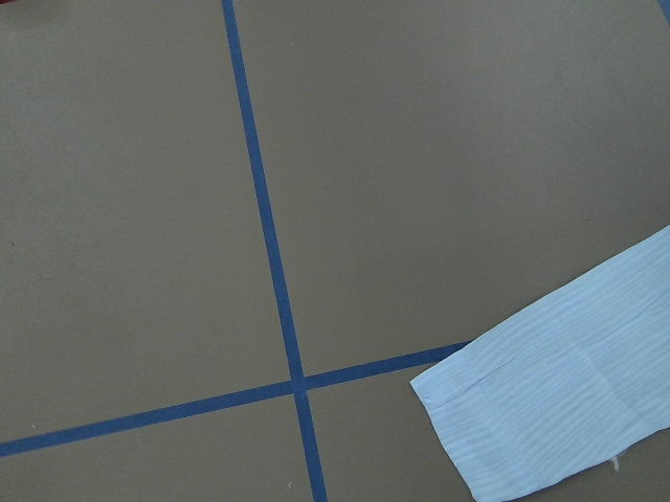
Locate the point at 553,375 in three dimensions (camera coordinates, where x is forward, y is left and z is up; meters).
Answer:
(0.365, -0.163, -0.092)

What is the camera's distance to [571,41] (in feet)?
1.436

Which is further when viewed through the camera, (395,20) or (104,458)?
(395,20)

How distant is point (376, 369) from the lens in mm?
371

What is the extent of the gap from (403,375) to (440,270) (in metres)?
0.088

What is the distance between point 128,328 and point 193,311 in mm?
52

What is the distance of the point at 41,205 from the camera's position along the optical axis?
404 millimetres

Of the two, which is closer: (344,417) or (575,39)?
(344,417)

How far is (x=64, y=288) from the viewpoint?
0.387 m

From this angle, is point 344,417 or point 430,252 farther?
point 430,252

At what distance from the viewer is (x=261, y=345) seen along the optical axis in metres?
0.375

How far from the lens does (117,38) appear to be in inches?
17.40

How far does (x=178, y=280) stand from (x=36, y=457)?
164 millimetres

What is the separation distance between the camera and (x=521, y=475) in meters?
0.348

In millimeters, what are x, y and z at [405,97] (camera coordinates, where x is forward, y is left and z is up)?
(425, -61, 136)

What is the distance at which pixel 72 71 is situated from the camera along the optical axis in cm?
43.4

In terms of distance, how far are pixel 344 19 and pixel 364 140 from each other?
12.3 cm

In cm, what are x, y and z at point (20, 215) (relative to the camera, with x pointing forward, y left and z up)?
(40.2, 26.1, 3.1)

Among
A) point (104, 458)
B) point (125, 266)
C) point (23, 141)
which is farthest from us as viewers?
point (23, 141)

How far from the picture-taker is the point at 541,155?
41.1cm

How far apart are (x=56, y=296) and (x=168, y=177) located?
5.10 inches

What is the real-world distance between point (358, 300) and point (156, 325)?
0.159 m

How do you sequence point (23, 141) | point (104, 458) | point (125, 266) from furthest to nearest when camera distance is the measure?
point (23, 141) > point (125, 266) > point (104, 458)
